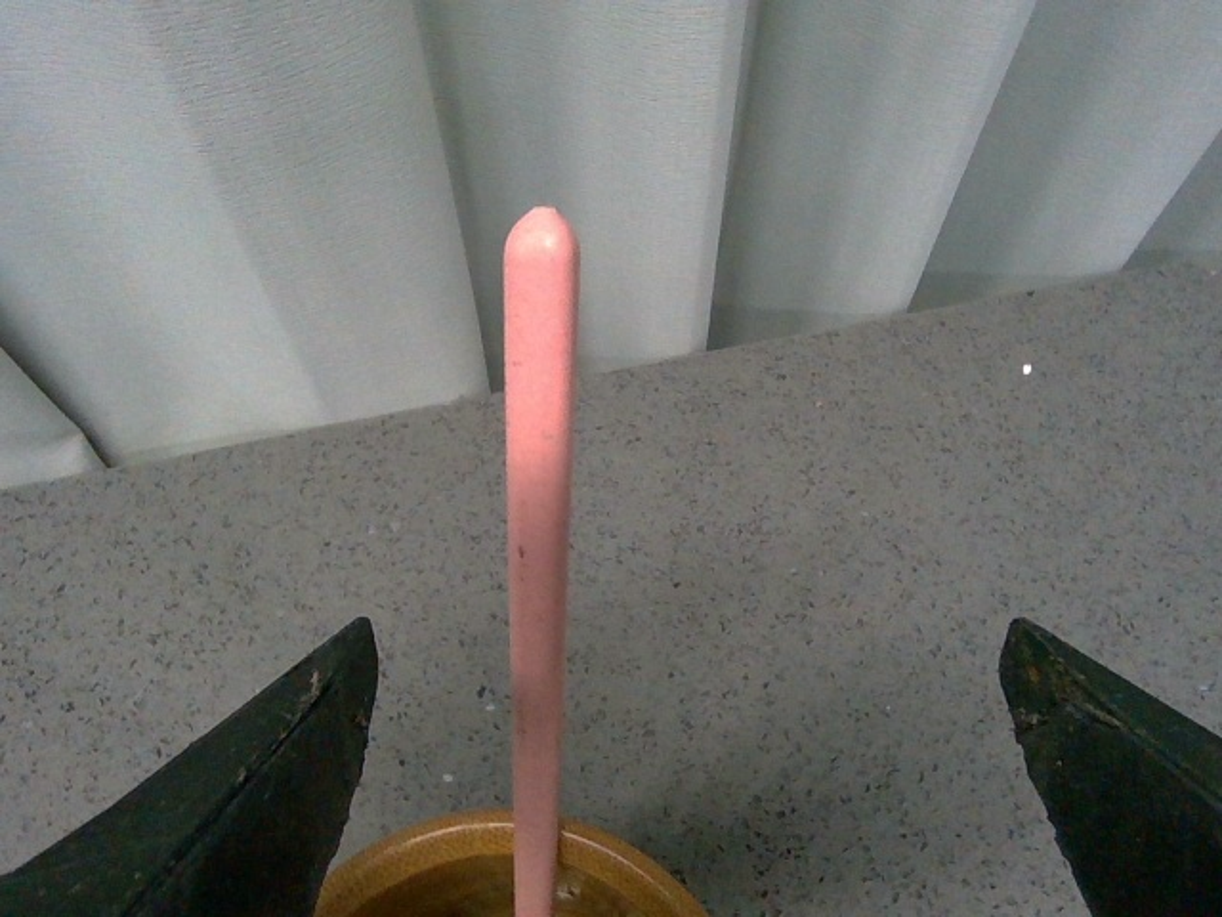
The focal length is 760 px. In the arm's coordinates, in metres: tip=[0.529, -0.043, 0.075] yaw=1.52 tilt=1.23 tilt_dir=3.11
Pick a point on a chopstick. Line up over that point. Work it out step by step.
Chopstick: pixel (539, 537)
Going straight down, the gripper lands at: (659, 901)
Gap right in the image ≈ -0.016 m
Gap up in the image ≈ 0.005 m
Image right, in the arm's axes = (cos(yaw), sin(yaw)) = (cos(1.52), sin(1.52)) = (0.051, 0.999)
Image up, in the arm's axes = (-sin(yaw), cos(yaw)) = (-0.999, 0.051)
Move = gap right · image right + gap up · image up = -0.016 · (0.051, 0.999) + 0.005 · (-0.999, 0.051) = (-0.006, -0.016) m
Goal = tip + move = (0.529, -0.043) + (-0.006, -0.016) = (0.523, -0.059) m
Length of the move = √((-0.006)² + (-0.016)²) = 0.017 m
Lined up to begin with (within 0.02 m)? 0.017 < 0.02, so yes
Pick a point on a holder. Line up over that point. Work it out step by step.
Holder: pixel (480, 877)
Going straight down, the gripper lands at: (659, 901)
Gap right in the image ≈ -0.032 m
Gap up in the image ≈ -0.019 m, after correcting for the viewing angle (in raw pixels, the point is above the landing spot)
Image right, in the arm's axes = (cos(yaw), sin(yaw)) = (cos(1.52), sin(1.52)) = (0.051, 0.999)
Image up, in the arm's axes = (-sin(yaw), cos(yaw)) = (-0.999, 0.051)
Move = gap right · image right + gap up · image up = -0.032 · (0.051, 0.999) + (-0.019) · (-0.999, 0.051) = (0.017, -0.033) m
Goal = tip + move = (0.529, -0.043) + (0.017, -0.033) = (0.546, -0.076) m
Length of the move = √(0.017² + (-0.033)²) = 0.037 m
Lined up to begin with (within 0.02 m)? 0.037 ≥ 0.02, so no
